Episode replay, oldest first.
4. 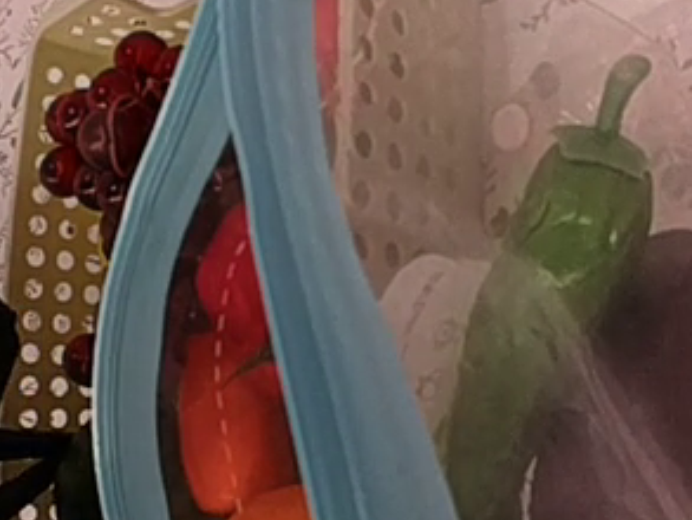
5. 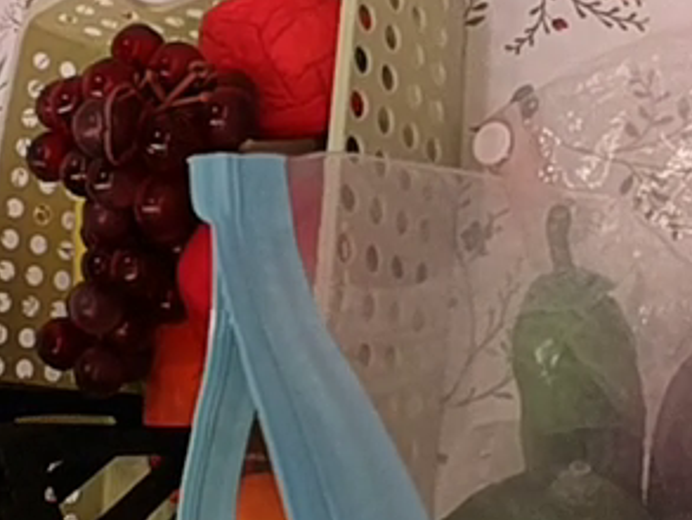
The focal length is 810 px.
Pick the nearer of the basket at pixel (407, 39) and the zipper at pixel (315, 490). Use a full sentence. Comparing the basket at pixel (407, 39) with the zipper at pixel (315, 490), the nearer to the camera is the zipper.
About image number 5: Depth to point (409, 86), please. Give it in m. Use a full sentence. Point (409, 86) appears at a camera distance of 0.264 metres.
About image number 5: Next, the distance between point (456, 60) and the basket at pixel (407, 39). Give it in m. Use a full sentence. The actual distance between point (456, 60) and the basket at pixel (407, 39) is close to 0.039 metres.
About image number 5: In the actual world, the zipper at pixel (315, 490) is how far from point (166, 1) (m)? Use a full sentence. As the crow flies, the zipper at pixel (315, 490) to point (166, 1) is 0.303 metres.
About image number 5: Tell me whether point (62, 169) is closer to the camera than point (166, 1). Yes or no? yes
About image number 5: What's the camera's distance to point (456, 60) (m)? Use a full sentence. The scene depth at point (456, 60) is 0.297 metres.
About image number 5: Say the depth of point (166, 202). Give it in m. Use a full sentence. The scene depth at point (166, 202) is 0.257 metres.
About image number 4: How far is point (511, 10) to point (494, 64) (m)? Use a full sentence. From point (511, 10) to point (494, 64) it is 0.023 metres.
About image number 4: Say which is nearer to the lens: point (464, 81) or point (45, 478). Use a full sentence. From the camera's viewpoint, the closer of point (464, 81) and point (45, 478) is point (464, 81).
